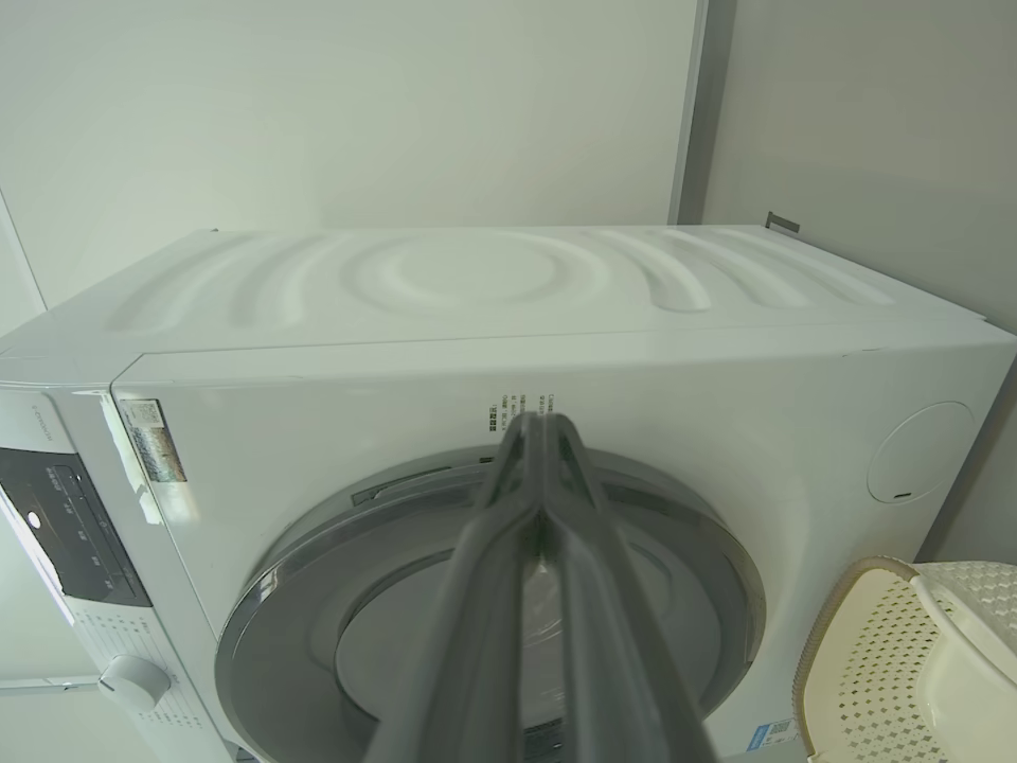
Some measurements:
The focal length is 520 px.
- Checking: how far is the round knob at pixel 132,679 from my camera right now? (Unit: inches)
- About 15.2in.
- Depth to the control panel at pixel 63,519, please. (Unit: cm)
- About 33.0cm.
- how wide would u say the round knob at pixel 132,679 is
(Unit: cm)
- About 4.8cm.
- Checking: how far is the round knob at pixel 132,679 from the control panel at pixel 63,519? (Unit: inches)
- About 5.9in.
